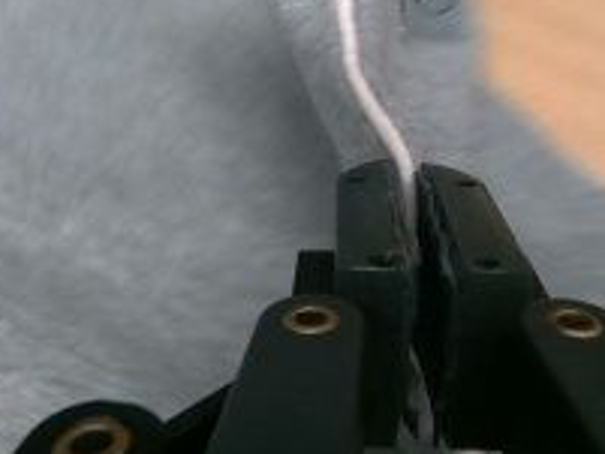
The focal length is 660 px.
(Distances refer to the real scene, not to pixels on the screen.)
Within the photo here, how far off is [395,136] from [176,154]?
0.050 metres

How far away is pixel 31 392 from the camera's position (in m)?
0.122

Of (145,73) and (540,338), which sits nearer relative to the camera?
(540,338)

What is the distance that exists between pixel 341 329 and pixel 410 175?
0.048m

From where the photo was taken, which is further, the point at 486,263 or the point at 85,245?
the point at 85,245

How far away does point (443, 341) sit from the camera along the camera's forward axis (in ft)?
0.269

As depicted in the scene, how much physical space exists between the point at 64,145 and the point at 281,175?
0.156 ft

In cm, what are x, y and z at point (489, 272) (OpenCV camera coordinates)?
(2.2, 0.5, 7.7)

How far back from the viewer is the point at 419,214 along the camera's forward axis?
0.340 ft

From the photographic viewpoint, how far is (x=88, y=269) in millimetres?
132

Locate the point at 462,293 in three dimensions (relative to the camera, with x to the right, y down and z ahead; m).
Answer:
(0.019, 0.008, 0.078)

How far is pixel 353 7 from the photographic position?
124 millimetres

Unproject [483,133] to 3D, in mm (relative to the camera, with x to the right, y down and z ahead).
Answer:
(42, -22, 147)

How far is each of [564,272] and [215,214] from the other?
0.245ft

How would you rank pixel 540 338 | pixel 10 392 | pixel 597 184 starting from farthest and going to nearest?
pixel 597 184 > pixel 10 392 > pixel 540 338

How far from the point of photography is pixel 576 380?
0.204 feet

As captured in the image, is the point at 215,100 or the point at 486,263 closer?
the point at 486,263

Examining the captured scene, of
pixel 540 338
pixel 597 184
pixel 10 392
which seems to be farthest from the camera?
pixel 597 184

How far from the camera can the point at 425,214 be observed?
0.097 m

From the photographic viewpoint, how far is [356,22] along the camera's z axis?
0.124 m

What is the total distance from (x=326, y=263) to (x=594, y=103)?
0.312 feet

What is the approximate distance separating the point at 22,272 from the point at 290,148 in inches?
2.26

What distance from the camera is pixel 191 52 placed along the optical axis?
0.153 metres
